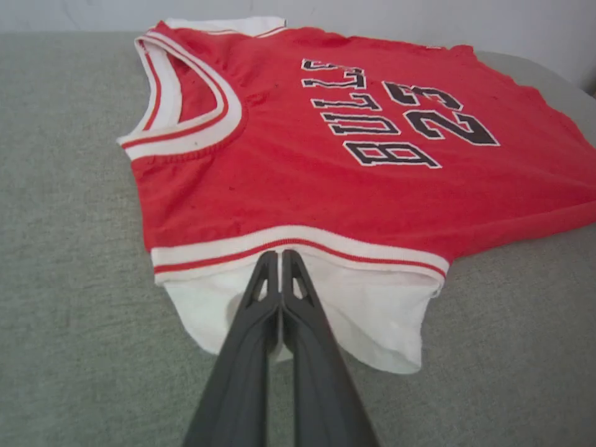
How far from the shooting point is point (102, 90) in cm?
23.5

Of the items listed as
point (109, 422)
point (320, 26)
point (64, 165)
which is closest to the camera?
point (109, 422)

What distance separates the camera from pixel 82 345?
0.131 metres

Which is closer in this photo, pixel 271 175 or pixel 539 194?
pixel 271 175

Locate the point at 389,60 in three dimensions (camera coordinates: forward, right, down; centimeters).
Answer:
(35.3, 10.7, -19.1)

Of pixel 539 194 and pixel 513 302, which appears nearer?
pixel 513 302

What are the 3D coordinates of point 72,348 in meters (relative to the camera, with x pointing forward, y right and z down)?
(0.129, -0.098, 0.055)

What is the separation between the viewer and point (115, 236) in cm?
15.9

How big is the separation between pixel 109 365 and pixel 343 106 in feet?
0.787

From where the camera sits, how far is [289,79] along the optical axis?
0.272m

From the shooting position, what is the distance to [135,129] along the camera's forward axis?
0.195 metres

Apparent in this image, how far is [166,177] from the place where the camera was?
170 mm

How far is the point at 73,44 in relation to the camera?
274mm

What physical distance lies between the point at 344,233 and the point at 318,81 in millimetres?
177

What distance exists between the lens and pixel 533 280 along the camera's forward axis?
0.649ft

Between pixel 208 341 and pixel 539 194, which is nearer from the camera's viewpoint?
pixel 208 341

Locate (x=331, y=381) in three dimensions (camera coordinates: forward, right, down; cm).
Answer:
(6.0, 0.6, 3.1)

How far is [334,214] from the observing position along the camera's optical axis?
180 mm

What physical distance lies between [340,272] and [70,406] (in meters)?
0.130

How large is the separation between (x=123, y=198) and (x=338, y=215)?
0.125 metres

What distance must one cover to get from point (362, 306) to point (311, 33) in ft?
1.058

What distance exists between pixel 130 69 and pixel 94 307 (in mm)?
220

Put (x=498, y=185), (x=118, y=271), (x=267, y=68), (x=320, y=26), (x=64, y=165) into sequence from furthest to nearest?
(x=320, y=26), (x=267, y=68), (x=498, y=185), (x=64, y=165), (x=118, y=271)
